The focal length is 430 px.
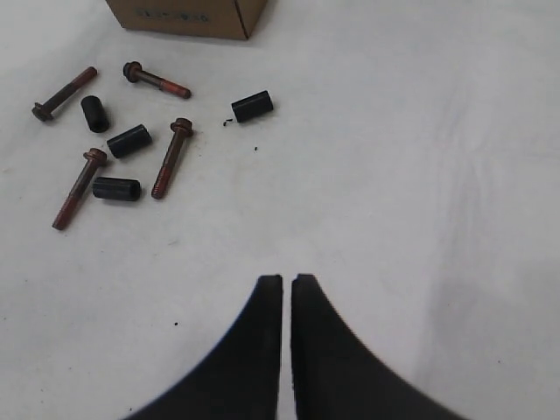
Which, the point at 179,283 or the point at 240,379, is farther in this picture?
the point at 179,283

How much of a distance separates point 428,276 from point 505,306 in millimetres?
48

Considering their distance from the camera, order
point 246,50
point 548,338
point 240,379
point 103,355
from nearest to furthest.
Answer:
point 240,379
point 548,338
point 103,355
point 246,50

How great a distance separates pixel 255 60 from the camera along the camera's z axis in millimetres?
417

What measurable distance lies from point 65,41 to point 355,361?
0.519 meters

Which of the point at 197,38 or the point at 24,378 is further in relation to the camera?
the point at 197,38

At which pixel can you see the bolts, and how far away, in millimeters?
(171,157), 361 millimeters

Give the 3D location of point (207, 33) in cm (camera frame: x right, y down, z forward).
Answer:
(-7.9, -16.2, 43.8)

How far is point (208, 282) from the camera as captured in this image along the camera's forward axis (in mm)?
311

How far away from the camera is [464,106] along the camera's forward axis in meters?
0.350

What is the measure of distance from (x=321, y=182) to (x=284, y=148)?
0.155ft

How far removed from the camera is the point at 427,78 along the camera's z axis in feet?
1.217

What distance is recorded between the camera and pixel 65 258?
341mm

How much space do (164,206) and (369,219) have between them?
16.6cm

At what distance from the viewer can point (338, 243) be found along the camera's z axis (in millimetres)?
309

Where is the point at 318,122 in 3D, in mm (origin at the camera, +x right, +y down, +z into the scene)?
(30, -60, 367)

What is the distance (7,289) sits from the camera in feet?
1.103

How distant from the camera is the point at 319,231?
1.038ft
